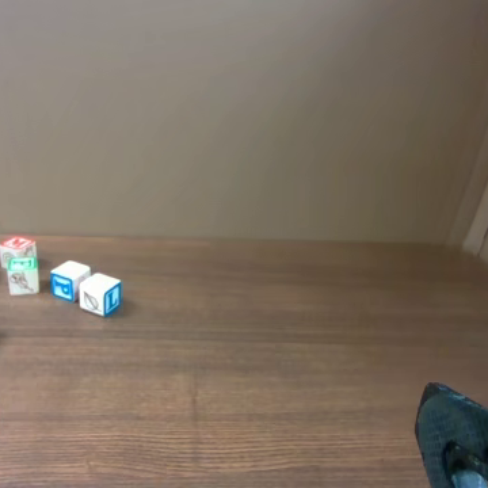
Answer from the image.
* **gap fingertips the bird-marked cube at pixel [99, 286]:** 369 millimeters
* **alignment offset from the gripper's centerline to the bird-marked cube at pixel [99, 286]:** left: 110 millimeters and down: 155 millimeters
